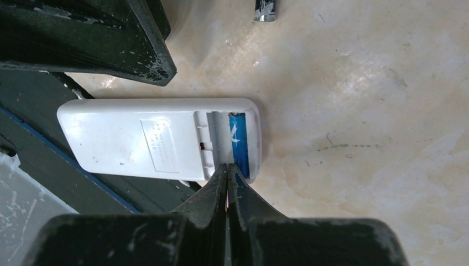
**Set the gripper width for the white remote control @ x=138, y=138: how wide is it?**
Approx. 5.2 cm.

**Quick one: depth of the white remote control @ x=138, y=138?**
Approx. 14.7 cm.

